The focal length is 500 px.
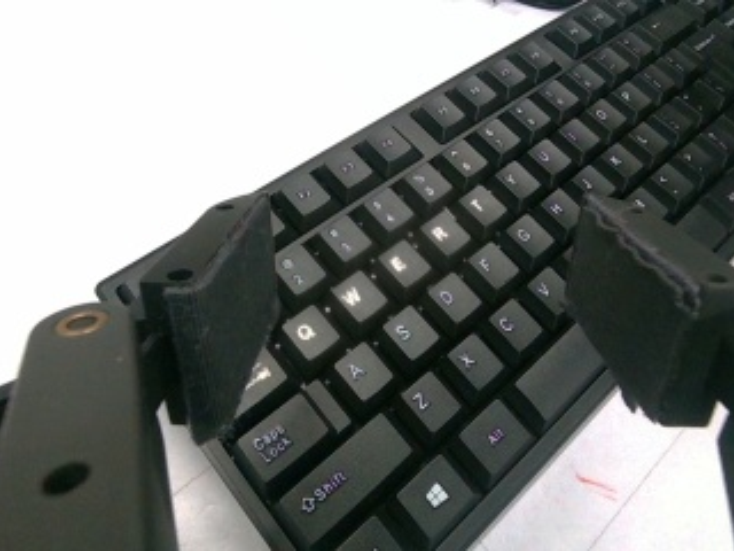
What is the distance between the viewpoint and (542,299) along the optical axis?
161 millimetres

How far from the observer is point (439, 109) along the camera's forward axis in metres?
0.194

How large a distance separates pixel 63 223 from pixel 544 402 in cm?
17.6

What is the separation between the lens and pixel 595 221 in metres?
0.098

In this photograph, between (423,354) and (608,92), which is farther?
(608,92)

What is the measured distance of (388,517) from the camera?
0.132m

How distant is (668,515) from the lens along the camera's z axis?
151 mm

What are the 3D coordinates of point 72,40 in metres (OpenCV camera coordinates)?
(-0.131, -0.105, 0.227)

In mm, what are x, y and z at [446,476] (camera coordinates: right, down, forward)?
(22, 55, 135)

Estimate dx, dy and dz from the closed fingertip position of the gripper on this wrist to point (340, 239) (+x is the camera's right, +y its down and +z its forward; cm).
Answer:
(-1.8, -0.7, 5.6)

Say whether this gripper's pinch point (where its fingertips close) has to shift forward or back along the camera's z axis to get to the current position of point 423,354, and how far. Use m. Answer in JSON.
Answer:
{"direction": "forward", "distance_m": 0.042}

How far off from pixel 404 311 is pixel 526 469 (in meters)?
0.058

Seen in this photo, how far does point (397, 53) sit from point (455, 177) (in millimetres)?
93

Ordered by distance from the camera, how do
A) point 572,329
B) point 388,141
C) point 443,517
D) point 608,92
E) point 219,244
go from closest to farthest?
1. point 219,244
2. point 443,517
3. point 572,329
4. point 388,141
5. point 608,92

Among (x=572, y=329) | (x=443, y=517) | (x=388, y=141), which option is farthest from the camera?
(x=388, y=141)

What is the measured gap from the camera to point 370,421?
0.140 metres

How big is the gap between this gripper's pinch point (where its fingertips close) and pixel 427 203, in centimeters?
7.0

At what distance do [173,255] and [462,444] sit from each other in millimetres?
96

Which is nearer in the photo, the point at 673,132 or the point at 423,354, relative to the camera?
the point at 423,354

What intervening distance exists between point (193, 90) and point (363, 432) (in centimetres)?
16.4

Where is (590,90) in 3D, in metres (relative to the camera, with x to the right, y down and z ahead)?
(0.094, -0.078, 0.205)

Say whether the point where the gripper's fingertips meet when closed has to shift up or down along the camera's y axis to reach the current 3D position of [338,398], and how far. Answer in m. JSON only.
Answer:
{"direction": "down", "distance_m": 0.040}

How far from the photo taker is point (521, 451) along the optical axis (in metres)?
0.142

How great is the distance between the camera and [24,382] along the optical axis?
6.4 centimetres

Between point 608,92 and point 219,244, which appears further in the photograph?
point 608,92

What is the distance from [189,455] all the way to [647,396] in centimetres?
12.7

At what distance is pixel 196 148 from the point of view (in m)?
0.203
